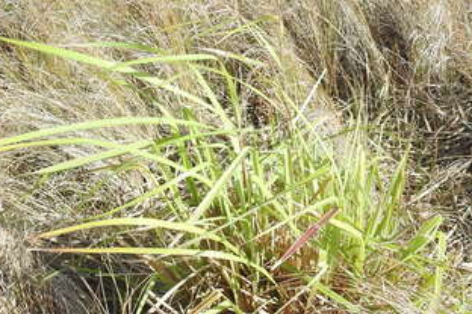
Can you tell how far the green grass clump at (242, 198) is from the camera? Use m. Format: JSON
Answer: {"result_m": 1.76}
